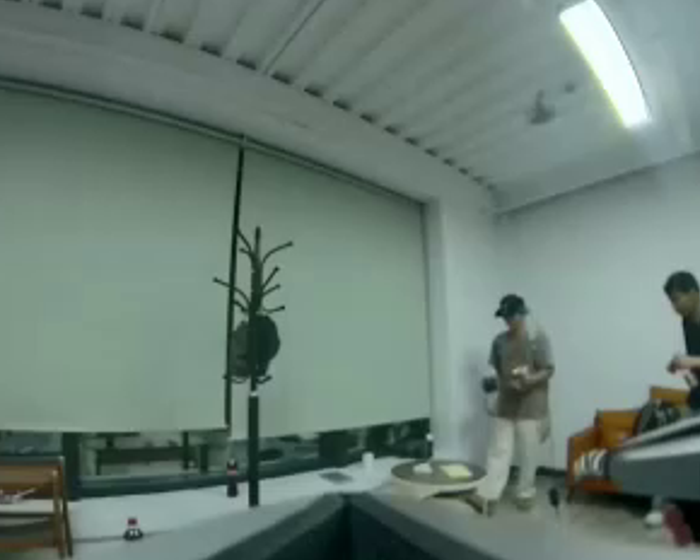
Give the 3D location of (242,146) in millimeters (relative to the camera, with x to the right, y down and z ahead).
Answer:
(-667, -855, 2190)

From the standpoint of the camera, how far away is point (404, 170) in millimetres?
2751

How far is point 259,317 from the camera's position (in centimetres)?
154.0

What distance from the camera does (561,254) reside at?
318.1cm

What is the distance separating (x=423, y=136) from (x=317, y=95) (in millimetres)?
904

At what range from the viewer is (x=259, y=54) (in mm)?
1945

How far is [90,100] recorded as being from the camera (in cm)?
162.7

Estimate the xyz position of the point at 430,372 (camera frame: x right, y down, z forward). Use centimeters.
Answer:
(65.9, 74.5, 284.8)

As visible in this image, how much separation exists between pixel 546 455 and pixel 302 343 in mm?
2525

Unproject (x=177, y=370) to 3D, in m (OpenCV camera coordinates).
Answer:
(-0.883, 0.457, 1.707)

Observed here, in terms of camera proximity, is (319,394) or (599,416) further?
(599,416)

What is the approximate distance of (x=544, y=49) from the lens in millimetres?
1823

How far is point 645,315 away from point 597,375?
64.9cm

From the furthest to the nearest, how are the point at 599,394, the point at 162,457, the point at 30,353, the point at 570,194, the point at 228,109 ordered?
the point at 570,194 > the point at 599,394 > the point at 162,457 > the point at 228,109 > the point at 30,353

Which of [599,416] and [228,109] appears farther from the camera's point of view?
[599,416]

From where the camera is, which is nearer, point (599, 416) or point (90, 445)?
point (90, 445)

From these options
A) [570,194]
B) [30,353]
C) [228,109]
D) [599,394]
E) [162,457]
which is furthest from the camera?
[570,194]

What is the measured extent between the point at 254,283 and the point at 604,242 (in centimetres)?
299.2

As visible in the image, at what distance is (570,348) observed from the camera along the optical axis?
298.1cm

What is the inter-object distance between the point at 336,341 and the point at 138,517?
152.3 cm

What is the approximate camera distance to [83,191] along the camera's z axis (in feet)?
5.15

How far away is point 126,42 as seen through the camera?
1.55 meters

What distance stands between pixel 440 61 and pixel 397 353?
1.97m
